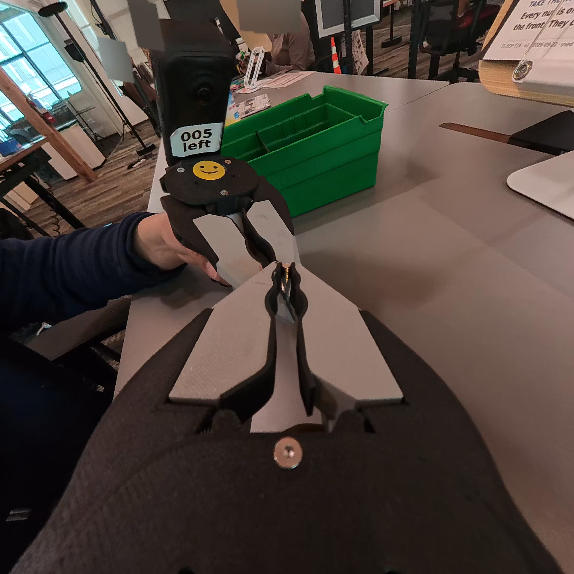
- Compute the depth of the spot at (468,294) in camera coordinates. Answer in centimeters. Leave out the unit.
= 21.3
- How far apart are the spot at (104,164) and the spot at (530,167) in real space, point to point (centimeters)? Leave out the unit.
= 636.3
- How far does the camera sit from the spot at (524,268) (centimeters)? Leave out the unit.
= 21.5
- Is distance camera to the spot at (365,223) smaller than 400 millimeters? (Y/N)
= Y
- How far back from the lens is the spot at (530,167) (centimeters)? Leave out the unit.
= 29.0
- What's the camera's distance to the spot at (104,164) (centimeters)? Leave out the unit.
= 477.0
